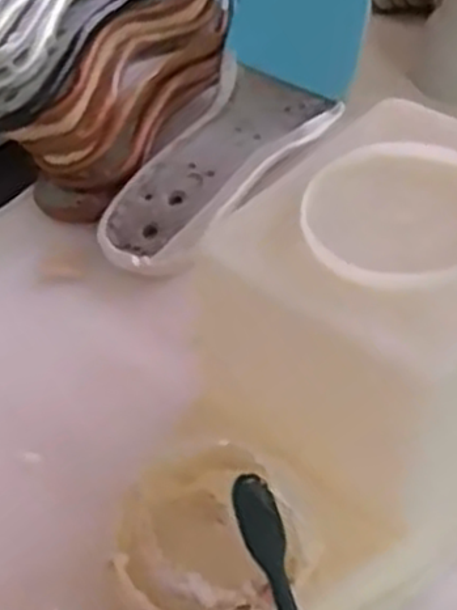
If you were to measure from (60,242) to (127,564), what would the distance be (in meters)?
0.21

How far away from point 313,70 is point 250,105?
0.150 ft

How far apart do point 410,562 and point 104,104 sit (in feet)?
0.93

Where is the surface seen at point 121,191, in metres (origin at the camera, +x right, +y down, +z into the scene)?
(-0.054, -0.057, 0.468)

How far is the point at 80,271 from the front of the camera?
454 millimetres

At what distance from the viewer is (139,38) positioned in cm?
52.0

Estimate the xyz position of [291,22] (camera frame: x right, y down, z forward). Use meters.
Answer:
(0.036, -0.162, 0.540)

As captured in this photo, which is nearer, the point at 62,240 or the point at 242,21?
the point at 62,240

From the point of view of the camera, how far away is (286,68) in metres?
0.55

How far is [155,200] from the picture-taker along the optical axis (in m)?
0.47

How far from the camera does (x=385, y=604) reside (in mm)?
316

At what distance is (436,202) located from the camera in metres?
0.30

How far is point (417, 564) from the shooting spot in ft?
1.05

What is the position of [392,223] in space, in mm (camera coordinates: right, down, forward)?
(52, -26, 298)

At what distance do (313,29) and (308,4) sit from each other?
0.54 inches

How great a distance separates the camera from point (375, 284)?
28.1 centimetres

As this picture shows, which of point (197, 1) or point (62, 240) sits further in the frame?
point (197, 1)

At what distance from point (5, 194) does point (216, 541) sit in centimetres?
27.2

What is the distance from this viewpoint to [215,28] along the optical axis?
55.8 cm

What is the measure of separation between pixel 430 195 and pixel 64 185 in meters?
0.23
